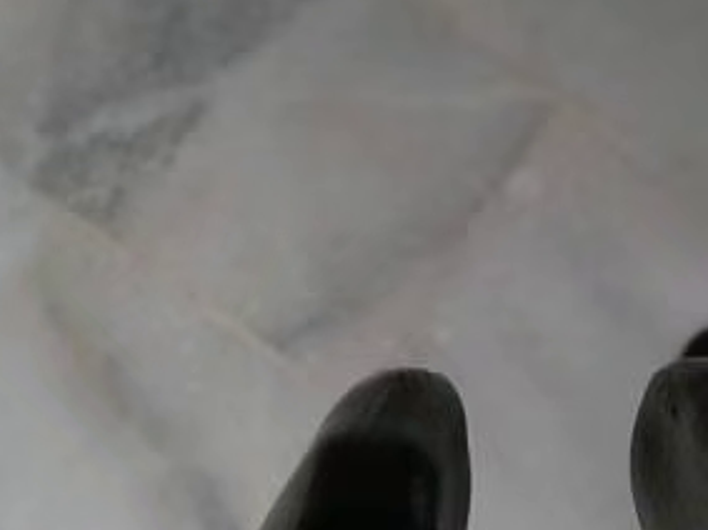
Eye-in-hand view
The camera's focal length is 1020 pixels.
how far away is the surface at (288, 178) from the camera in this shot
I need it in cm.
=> Approximately 71 cm.
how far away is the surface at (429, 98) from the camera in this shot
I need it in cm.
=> Approximately 68 cm.
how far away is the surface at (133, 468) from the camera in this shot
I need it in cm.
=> Approximately 72 cm.
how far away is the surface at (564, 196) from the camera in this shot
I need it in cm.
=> Approximately 65 cm.
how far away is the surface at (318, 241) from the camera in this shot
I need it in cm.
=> Approximately 70 cm.
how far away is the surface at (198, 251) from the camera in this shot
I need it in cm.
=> Approximately 72 cm.
